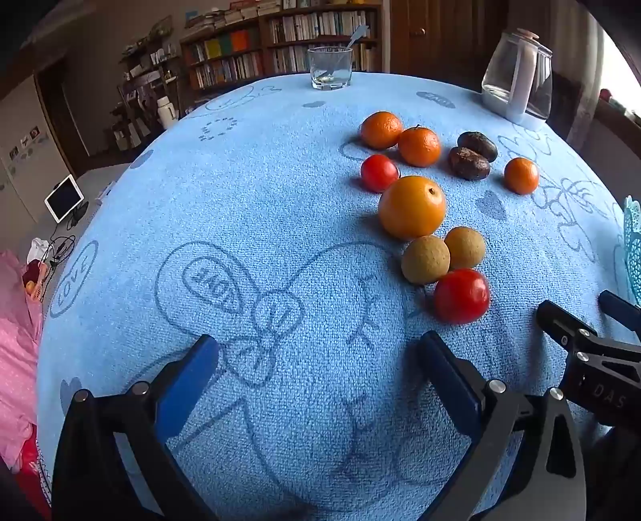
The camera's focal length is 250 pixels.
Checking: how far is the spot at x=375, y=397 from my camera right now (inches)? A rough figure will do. The camera's distance to the spot at x=375, y=397 comes out to 4 inches.
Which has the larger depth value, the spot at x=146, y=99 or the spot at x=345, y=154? Of the spot at x=146, y=99 and the spot at x=345, y=154, the one sitting further away is the spot at x=146, y=99.
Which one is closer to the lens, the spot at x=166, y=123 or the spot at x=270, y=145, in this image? Between the spot at x=166, y=123 and the spot at x=270, y=145, the one more in the foreground is the spot at x=270, y=145.
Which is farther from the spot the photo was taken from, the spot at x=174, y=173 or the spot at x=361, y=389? Measured from the camera, the farther of the spot at x=174, y=173 and the spot at x=361, y=389 is the spot at x=174, y=173.
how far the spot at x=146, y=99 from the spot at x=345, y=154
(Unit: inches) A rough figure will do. Measured point to point, the spot at x=146, y=99 and the spot at x=345, y=154 are 82 inches apart.
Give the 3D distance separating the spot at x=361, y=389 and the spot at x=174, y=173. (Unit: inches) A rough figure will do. From the spot at x=361, y=389 to the spot at x=174, y=173 it is 9 inches.
